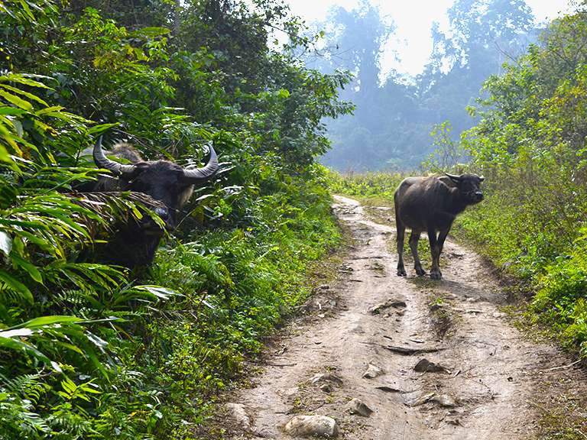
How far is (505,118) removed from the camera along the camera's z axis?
60.4 feet

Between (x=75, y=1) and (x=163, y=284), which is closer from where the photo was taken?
(x=163, y=284)

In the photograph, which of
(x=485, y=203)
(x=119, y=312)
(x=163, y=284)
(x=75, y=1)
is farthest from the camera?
(x=485, y=203)

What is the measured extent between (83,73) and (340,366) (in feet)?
15.5

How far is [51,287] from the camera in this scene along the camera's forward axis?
3643 mm

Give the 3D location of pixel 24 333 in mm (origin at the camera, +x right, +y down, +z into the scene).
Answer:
(-1031, 434, 1996)

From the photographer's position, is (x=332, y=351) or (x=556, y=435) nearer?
(x=556, y=435)

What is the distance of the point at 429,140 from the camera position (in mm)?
51625

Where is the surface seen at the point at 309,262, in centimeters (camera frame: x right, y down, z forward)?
(29, 77, 952)

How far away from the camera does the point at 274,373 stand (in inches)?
189

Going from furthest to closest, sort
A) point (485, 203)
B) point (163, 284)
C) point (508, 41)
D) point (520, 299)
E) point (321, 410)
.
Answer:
point (508, 41)
point (485, 203)
point (520, 299)
point (163, 284)
point (321, 410)

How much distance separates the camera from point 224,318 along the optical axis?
17.7ft

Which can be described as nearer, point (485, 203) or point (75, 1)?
point (75, 1)

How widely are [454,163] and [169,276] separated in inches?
709

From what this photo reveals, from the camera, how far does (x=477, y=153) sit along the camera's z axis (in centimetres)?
1562

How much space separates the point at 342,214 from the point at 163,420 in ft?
47.5

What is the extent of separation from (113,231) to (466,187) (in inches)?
263

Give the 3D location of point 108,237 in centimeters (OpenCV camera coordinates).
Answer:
(-163, 15, 459)

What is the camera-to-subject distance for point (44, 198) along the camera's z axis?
9.13 ft

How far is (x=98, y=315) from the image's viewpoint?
3.67 m

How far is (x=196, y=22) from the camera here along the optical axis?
1318 cm

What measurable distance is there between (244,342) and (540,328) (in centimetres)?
332

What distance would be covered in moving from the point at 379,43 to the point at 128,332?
59932 millimetres
